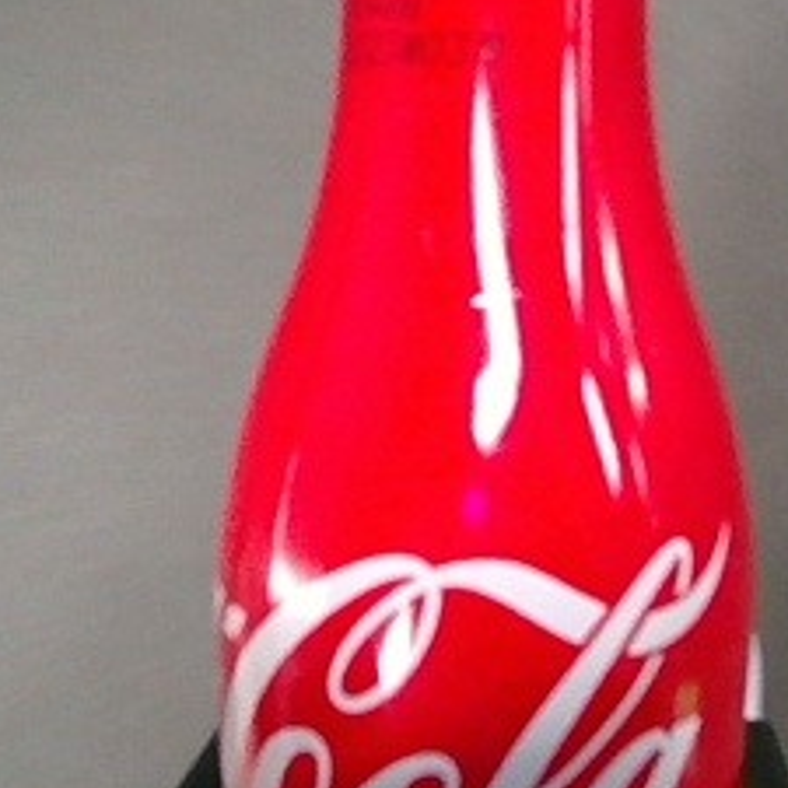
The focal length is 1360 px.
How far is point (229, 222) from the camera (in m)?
0.22
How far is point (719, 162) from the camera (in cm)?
21.3
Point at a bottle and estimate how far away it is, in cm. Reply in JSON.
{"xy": [488, 516], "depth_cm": 10.7}
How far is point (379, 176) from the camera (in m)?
0.11
